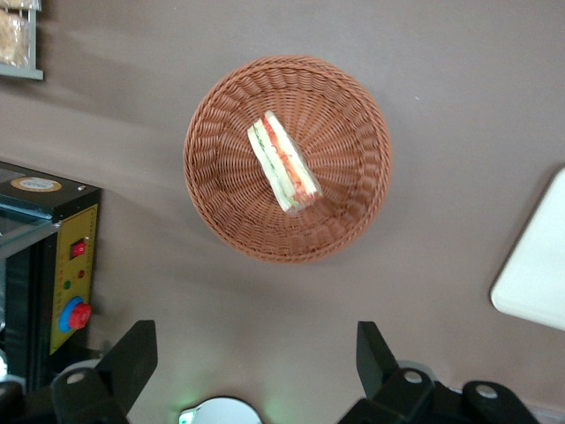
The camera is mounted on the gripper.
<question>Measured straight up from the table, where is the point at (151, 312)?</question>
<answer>It's 0.000m up.</answer>
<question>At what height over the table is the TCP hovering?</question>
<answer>The tips are 0.394m up.</answer>
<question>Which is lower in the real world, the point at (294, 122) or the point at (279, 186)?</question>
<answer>It's the point at (294, 122).</answer>
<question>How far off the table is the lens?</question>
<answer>It's 0.533m up.</answer>
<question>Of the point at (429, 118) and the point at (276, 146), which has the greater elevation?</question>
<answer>It's the point at (276, 146).</answer>
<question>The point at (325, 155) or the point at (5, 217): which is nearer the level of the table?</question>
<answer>The point at (325, 155) is lower.</answer>
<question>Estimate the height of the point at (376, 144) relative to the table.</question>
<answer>Its height is 0.047m.</answer>
